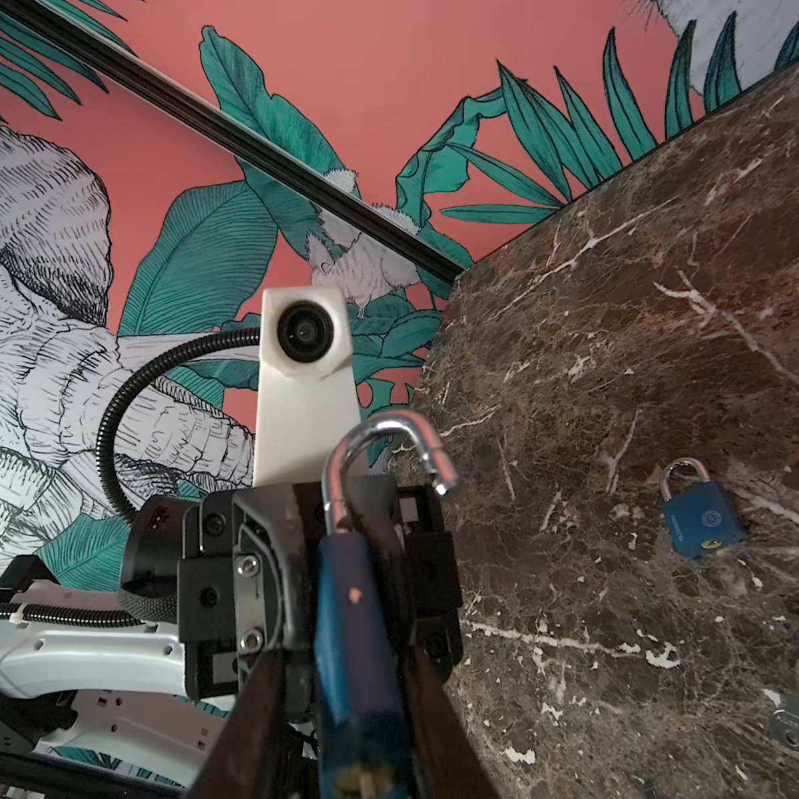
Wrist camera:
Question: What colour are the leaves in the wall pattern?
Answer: Teal green

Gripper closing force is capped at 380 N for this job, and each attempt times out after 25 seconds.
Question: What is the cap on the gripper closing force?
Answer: The gripper closing force is capped at 380 N.

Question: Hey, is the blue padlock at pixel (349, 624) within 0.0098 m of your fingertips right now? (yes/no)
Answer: No

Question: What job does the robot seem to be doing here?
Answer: Handling padlocks

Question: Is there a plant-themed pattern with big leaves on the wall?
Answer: Yes, there is

